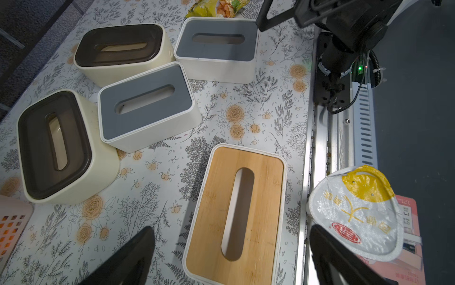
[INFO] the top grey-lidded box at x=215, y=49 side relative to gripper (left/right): Left.
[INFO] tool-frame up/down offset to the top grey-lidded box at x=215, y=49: 97 millimetres up.
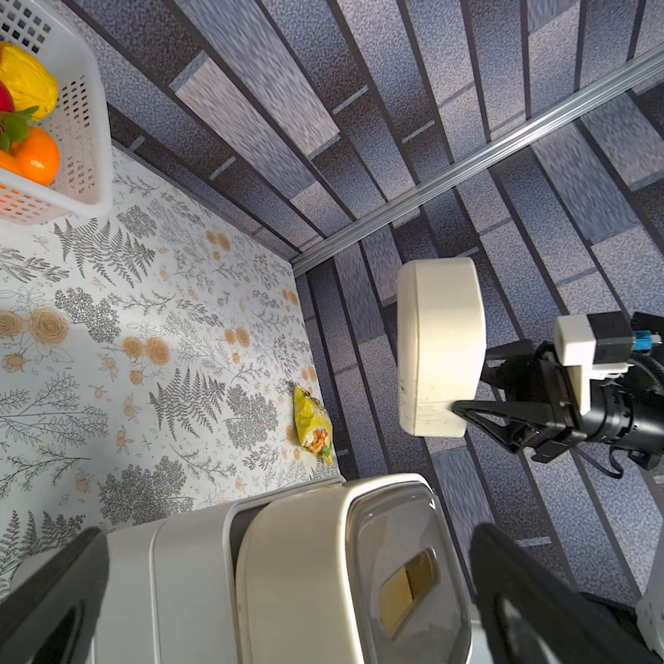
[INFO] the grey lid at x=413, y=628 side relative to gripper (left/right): Right.
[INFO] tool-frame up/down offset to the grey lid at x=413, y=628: 143 millimetres down.
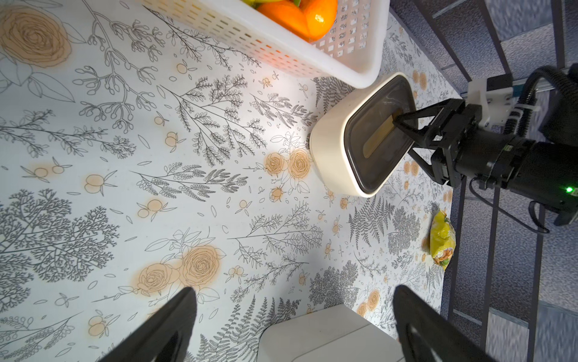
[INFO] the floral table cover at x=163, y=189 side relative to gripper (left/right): Left.
